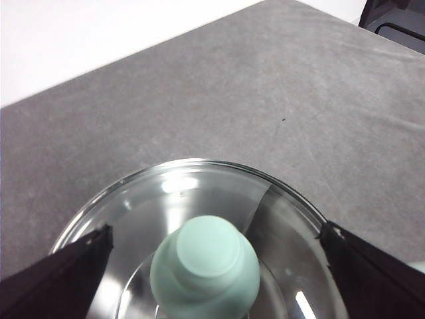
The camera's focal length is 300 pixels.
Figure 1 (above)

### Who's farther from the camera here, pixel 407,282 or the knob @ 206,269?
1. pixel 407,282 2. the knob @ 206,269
2

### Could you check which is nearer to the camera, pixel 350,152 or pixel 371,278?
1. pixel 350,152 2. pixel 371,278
2

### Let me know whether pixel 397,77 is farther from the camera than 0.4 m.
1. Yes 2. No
1

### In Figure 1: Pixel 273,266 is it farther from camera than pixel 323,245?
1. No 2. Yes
2

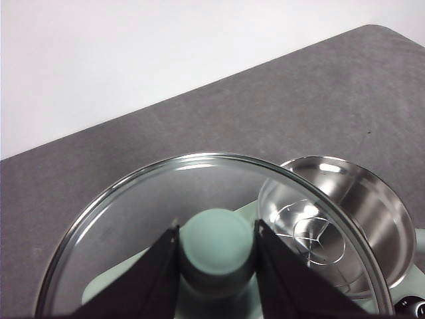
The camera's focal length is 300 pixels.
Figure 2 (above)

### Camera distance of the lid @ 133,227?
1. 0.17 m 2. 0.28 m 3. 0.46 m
1

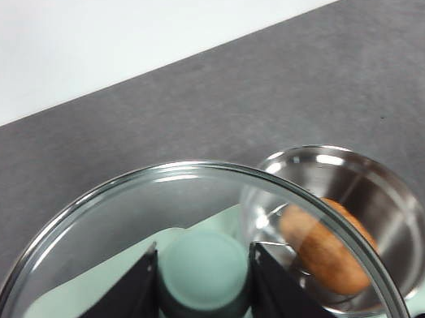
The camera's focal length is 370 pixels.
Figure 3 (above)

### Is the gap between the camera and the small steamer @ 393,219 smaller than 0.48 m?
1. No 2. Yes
2

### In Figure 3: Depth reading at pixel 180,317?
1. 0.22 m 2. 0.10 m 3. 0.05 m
2

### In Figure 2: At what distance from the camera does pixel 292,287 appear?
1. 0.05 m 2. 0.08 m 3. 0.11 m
2

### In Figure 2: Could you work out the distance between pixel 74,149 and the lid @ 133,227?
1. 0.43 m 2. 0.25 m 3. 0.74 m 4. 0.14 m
1

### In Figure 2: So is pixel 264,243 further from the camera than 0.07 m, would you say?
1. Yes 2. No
1

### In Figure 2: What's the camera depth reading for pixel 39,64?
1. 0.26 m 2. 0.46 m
2

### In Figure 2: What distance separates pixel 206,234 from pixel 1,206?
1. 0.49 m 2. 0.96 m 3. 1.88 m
1

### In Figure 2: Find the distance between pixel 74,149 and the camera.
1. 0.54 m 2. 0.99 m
1

